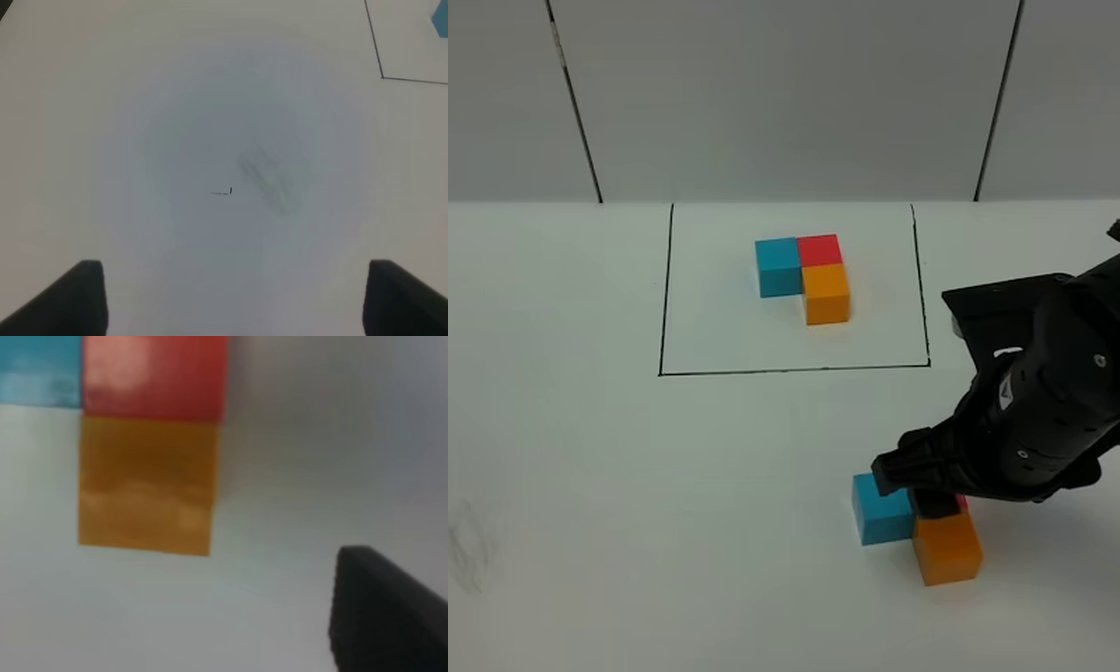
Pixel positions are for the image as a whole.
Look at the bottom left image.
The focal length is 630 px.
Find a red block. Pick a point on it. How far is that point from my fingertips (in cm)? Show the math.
Where the fingertips would meet: at (144, 581), depth ≈ 12.0 cm
Red block: at (154, 345), depth ≈ 17.7 cm
Ahead = object depth - fingertip depth = 17.7 - 12.0 = 5.7 cm
Right of the fingertips ≈ 0.4 cm
Down from the fingertips ≈ -5.2 cm
Distance = √(ahead² + right² + down²) = √(5.7² + 0.4² + (-5.2)²) = 7.7 cm
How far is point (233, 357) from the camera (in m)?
0.226
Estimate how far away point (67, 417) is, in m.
0.233
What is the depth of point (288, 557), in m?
0.237
